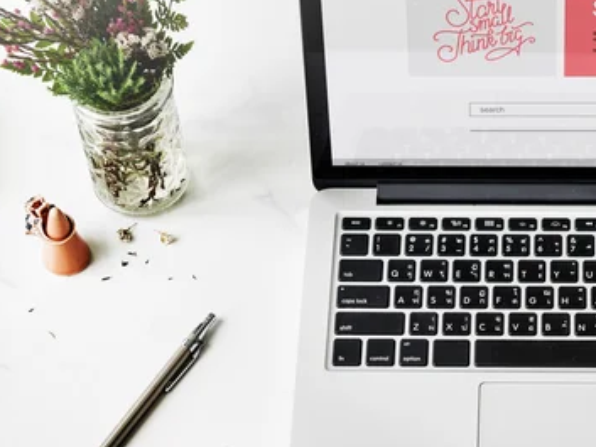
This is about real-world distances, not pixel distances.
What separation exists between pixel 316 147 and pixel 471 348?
0.62ft

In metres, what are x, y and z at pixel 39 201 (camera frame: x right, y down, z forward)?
(-0.20, -0.02, 1.02)

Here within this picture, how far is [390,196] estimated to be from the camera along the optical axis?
1013 millimetres

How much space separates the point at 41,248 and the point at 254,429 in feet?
0.81

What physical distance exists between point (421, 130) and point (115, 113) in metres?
0.23

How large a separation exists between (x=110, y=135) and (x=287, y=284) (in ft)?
0.60

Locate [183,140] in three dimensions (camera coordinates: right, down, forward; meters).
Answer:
(-0.10, -0.07, 1.12)

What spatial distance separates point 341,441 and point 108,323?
22 cm

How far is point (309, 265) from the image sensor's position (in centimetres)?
99

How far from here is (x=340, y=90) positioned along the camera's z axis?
0.96 m

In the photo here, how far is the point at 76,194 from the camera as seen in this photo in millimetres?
1102

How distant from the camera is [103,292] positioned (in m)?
1.03

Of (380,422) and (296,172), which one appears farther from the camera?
(296,172)

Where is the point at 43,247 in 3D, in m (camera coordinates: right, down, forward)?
(-0.21, 0.02, 1.05)

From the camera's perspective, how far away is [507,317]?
3.13 feet

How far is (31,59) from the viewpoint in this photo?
3.15 feet

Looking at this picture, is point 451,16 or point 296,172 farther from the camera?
point 296,172

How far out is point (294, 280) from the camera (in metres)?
1.03

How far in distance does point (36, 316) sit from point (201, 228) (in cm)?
15

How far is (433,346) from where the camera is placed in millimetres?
946
